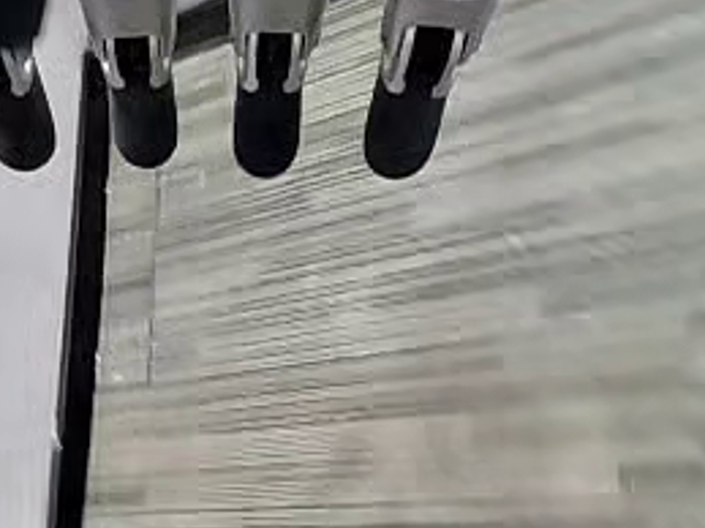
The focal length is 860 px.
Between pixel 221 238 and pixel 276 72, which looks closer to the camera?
pixel 276 72

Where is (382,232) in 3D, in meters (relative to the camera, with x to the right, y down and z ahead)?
(0.024, -0.026, 0.776)

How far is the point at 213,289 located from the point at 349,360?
17.0 cm

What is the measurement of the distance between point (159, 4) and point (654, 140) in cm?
60.6

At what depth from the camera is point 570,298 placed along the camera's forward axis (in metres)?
0.685

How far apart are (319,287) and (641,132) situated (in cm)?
27.8

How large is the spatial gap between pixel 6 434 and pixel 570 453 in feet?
1.542

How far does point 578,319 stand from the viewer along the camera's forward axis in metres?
0.678

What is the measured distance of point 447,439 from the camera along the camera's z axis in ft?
2.250

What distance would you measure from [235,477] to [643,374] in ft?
1.119

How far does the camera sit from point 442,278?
2.413ft

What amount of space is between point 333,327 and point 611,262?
0.226 metres

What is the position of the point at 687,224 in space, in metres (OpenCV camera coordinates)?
(0.232, -0.025, 0.669)

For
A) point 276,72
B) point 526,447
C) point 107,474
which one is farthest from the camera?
point 107,474

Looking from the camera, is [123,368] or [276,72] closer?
[276,72]

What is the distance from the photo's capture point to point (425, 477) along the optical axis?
2.241 ft

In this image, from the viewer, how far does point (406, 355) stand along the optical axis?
726mm

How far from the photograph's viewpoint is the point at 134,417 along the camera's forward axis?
81.9 cm

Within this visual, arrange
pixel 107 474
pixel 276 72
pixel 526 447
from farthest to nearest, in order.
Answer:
pixel 107 474
pixel 526 447
pixel 276 72

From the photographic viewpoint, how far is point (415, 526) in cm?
67.2

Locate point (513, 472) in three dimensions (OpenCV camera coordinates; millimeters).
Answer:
(118, 156, 658)

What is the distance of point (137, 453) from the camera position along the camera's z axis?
803mm

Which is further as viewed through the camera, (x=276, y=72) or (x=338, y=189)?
(x=338, y=189)
